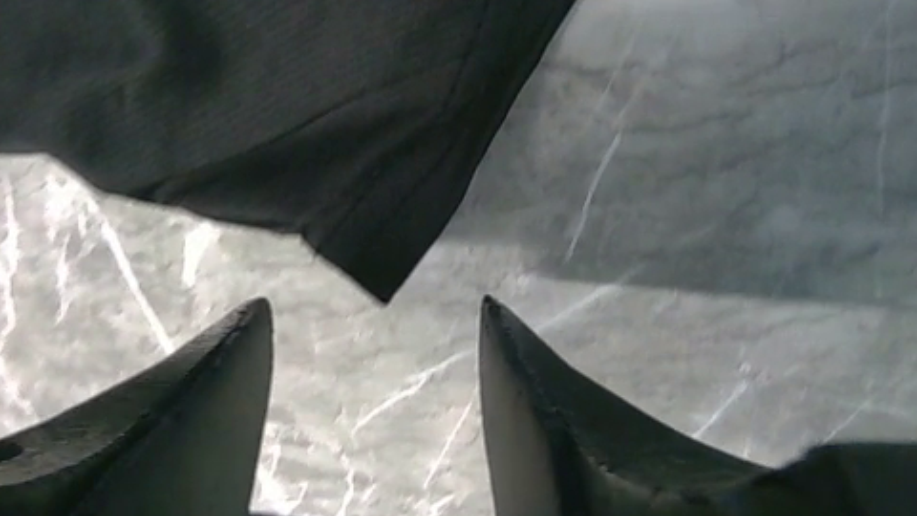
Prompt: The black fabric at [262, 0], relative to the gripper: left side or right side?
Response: left

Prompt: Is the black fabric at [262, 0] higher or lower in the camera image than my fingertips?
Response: higher

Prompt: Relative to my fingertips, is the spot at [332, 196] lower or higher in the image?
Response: higher

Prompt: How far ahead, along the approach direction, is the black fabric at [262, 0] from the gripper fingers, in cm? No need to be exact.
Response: 4cm

